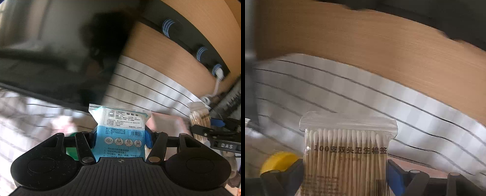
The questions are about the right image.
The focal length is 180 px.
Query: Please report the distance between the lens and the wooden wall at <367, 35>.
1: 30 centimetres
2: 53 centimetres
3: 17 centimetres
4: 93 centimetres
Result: 1
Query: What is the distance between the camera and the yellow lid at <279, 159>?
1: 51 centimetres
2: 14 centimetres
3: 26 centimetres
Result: 3
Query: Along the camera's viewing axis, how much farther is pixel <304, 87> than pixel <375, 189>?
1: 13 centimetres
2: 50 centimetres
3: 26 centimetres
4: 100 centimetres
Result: 3
